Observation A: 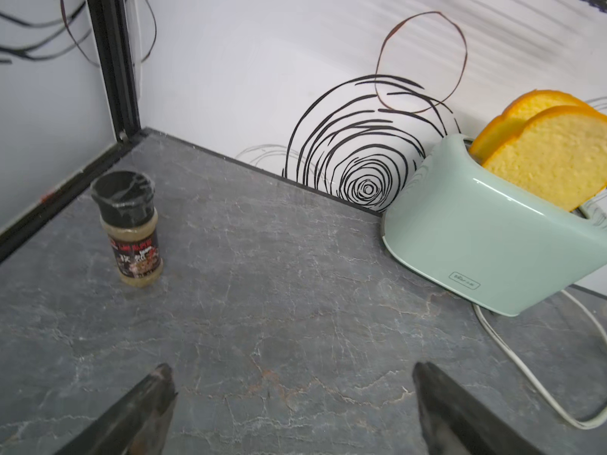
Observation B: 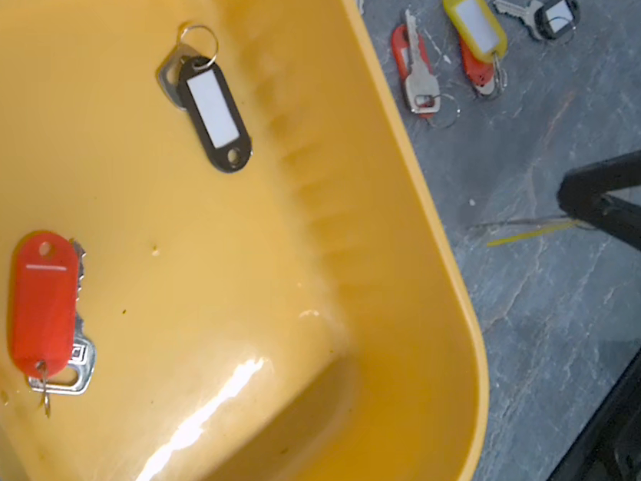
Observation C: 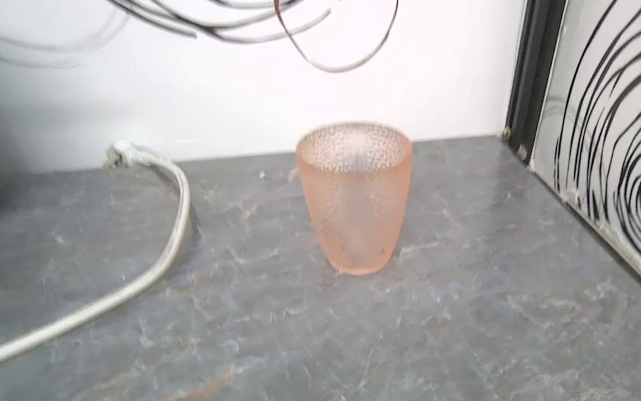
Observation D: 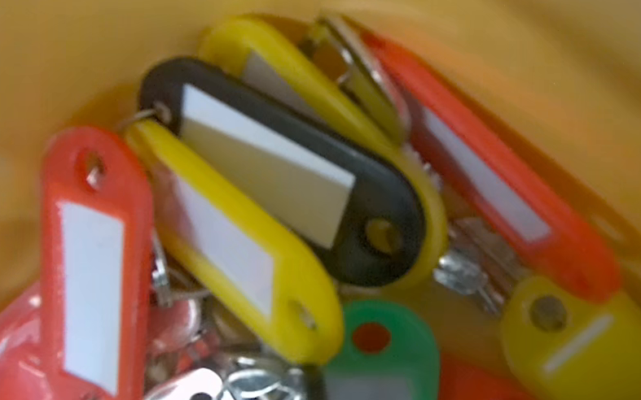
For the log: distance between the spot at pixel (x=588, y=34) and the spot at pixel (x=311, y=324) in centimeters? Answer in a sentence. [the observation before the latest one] It comes to 36.1 centimeters.
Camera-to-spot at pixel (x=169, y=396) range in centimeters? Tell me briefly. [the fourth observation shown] Depth: 10.0 centimeters.
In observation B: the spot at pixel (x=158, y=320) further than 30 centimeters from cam no
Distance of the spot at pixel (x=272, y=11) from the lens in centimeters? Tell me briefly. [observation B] 20.9 centimeters or so.
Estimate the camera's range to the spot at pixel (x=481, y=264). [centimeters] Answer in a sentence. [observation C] I'd estimate 29.4 centimeters.
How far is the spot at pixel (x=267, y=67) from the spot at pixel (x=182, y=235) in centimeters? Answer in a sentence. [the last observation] They're about 2.8 centimeters apart.
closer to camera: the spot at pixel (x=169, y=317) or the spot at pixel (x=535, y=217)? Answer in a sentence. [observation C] The nearer one is the spot at pixel (x=169, y=317).
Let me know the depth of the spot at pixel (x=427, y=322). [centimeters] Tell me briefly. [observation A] 33.4 centimeters from the camera.
